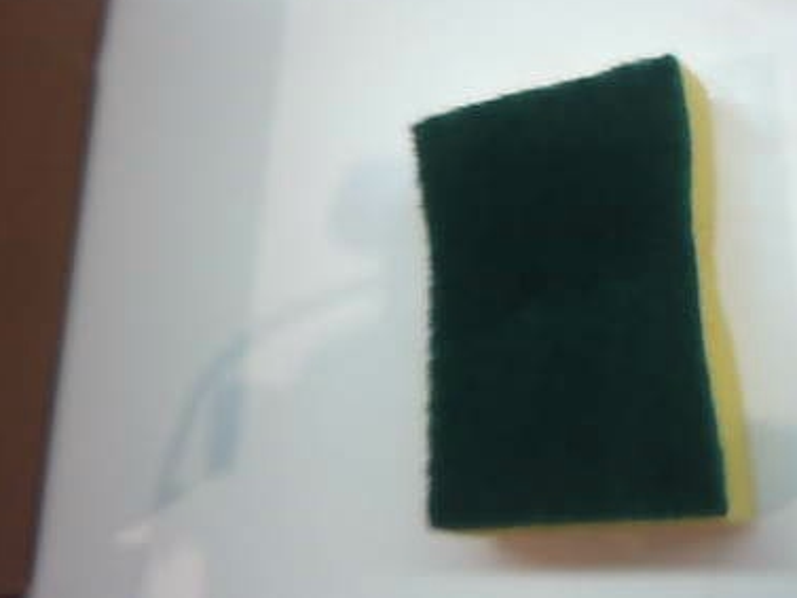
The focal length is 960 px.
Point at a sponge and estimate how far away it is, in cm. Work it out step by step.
Location: (580, 324)
Edge pixels: (573, 80), (592, 524)
Size in the image = √((592 - 573)² + (524 - 80)²) = 444 px
Physical size ≈ 10.1 cm
Depth = focal length × physical size / size in the image = 960 × 10.1 / 444 = 21.8 cm
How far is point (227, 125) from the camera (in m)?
0.310
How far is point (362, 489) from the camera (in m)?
0.265
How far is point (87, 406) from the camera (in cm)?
31.5
